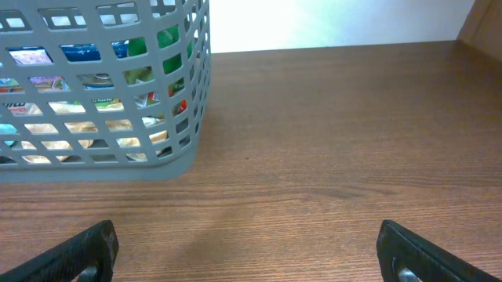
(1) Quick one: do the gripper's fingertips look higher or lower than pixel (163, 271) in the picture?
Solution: higher
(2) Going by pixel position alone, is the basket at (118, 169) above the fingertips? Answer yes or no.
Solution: yes
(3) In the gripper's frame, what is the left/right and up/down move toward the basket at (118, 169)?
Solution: left 15.4 centimeters and down 8.3 centimeters
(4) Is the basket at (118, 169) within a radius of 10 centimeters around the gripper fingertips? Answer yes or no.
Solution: no
